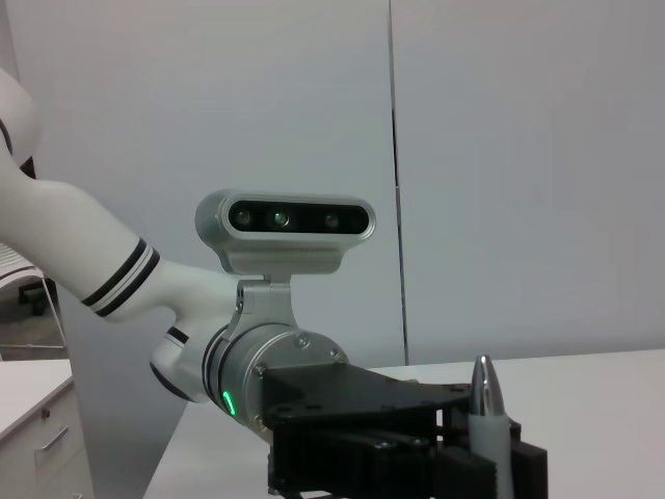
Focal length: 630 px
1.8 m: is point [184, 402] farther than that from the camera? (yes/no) no
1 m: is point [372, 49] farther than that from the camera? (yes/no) no
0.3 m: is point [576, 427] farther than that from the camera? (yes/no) yes
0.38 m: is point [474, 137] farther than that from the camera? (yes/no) yes
